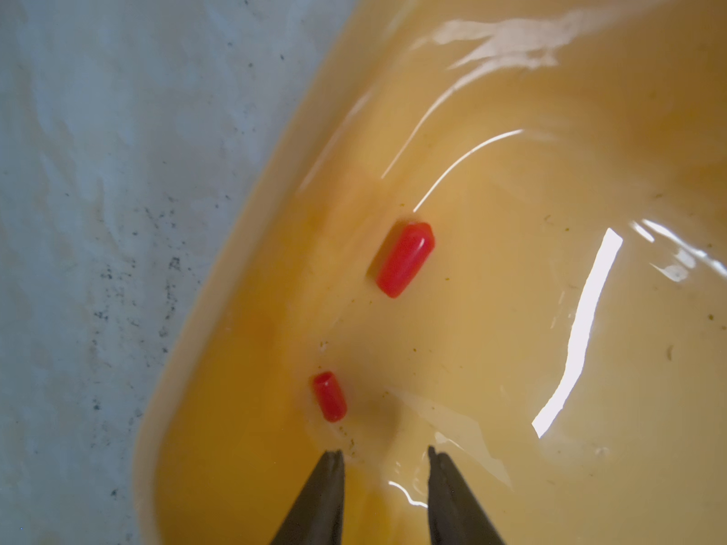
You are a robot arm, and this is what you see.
Q: What's the camera depth reading for the surface at (355, 346) (cm)? Format: JSON
A: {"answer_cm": 11.3}
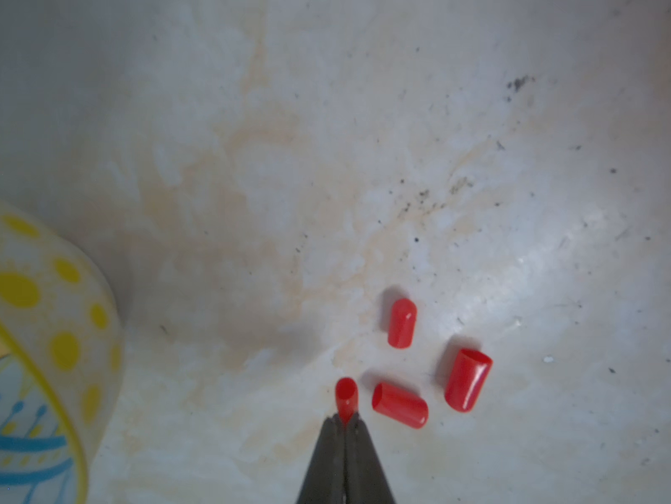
Q: What's the camera depth reading for the surface at (591, 247) (cm)? Format: JSON
A: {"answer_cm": 9.4}
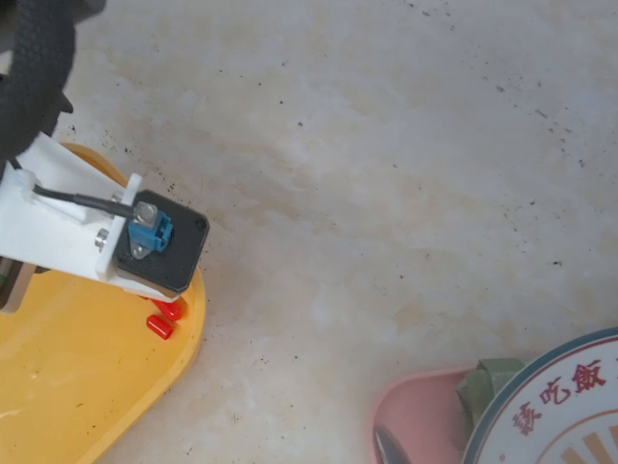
Q: What's the camera depth reading for the surface at (220, 386) (cm)? Format: JSON
A: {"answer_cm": 24.8}
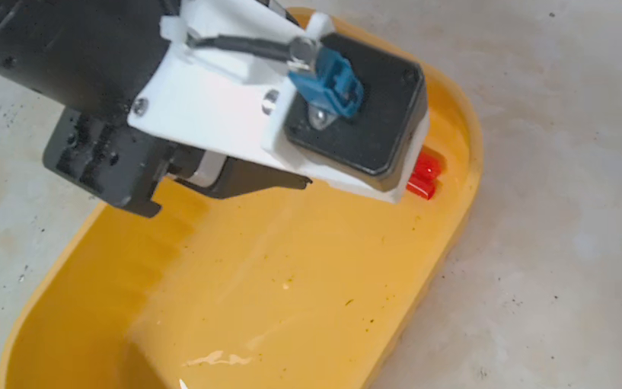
Q: What's the camera depth reading for the surface at (391, 254) (cm)? Format: JSON
A: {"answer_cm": 28.4}
